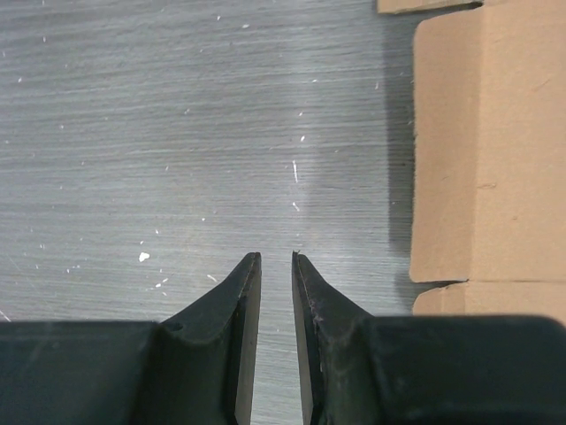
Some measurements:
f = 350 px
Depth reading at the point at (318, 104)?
~9.9 inches
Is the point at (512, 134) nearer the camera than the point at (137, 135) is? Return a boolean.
true
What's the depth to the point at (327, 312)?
~3.3 inches
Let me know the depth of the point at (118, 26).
~10.6 inches
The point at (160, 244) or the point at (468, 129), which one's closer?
the point at (468, 129)
